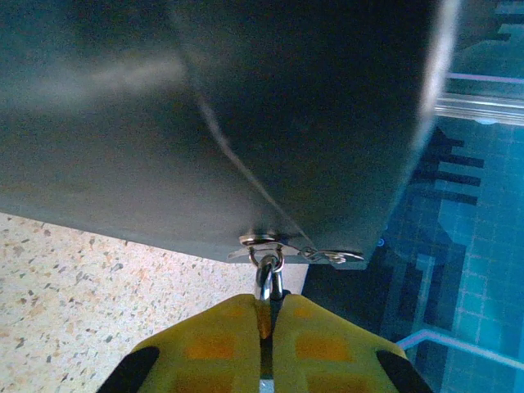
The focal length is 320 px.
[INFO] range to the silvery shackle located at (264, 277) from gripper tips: 18 millimetres
